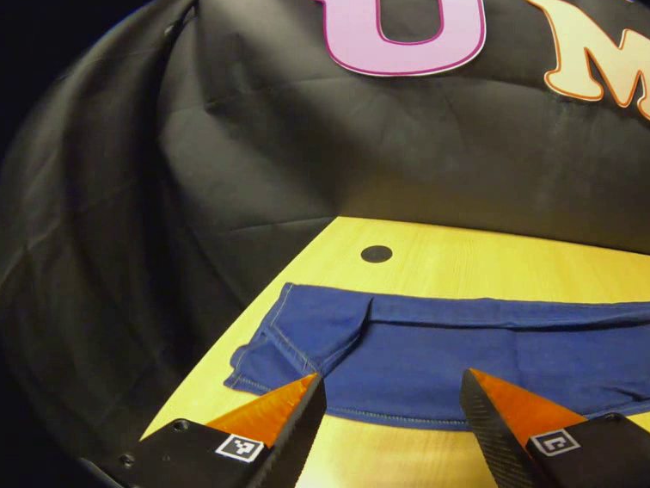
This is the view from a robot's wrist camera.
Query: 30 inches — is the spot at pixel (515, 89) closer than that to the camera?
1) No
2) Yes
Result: 2
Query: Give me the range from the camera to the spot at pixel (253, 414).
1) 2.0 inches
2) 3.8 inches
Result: 2
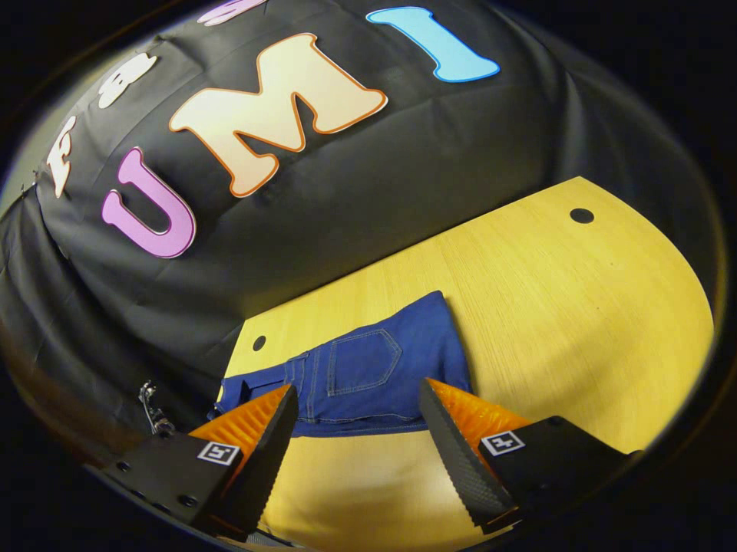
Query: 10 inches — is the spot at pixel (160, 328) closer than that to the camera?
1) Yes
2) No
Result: 2
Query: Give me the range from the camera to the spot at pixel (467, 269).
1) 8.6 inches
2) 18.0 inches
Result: 2
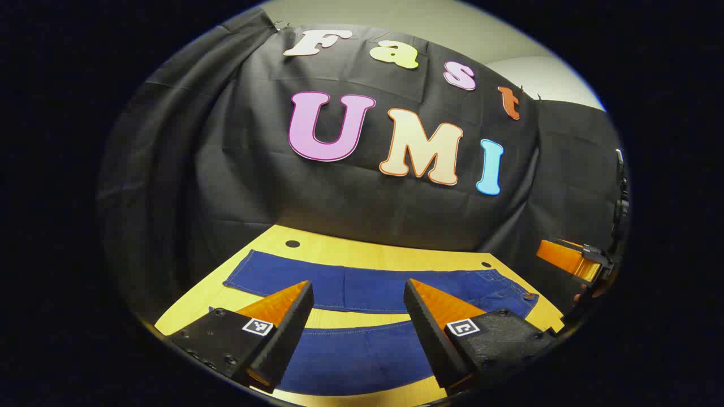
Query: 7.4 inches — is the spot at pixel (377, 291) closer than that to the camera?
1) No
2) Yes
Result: 1
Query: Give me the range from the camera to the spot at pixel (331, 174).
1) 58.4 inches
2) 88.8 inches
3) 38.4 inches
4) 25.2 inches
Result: 4
